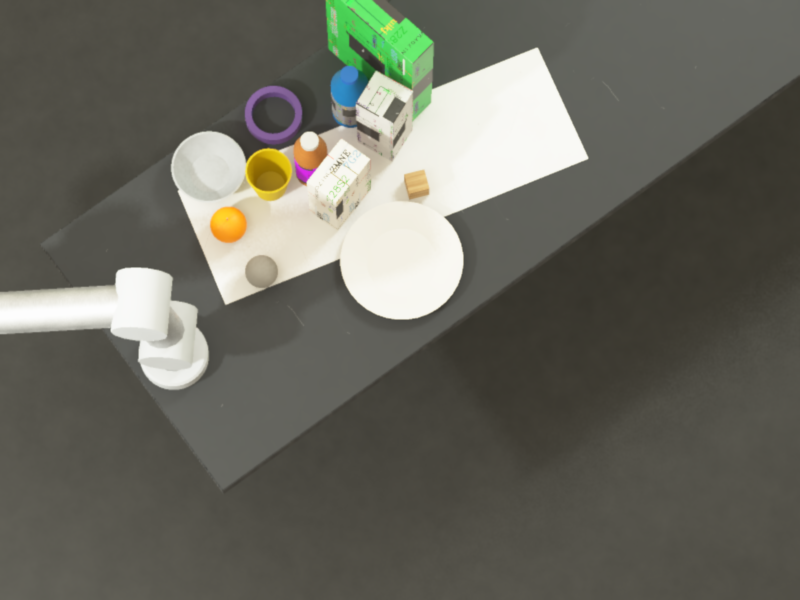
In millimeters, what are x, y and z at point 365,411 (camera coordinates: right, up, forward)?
(-66, -215, 5591)

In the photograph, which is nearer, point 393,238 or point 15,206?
point 393,238

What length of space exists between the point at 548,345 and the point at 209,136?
94.2 cm

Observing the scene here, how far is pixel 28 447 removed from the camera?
18.277 ft

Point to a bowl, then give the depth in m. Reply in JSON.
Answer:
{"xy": [208, 167], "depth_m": 5.031}

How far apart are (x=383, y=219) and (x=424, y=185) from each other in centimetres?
9.2

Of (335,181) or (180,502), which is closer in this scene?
(335,181)

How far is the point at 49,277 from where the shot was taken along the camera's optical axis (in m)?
5.66

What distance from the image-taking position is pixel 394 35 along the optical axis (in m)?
4.77

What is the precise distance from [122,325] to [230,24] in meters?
1.36

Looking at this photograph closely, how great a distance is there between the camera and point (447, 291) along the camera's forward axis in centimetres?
496.2

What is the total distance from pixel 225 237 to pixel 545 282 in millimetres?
914

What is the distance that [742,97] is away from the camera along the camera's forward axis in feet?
16.64

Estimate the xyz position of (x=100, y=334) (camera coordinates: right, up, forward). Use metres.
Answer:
(-0.581, -0.067, 5.629)

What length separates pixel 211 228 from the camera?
4965 millimetres

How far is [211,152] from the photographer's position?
5.04 m

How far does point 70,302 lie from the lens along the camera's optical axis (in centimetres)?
461.4
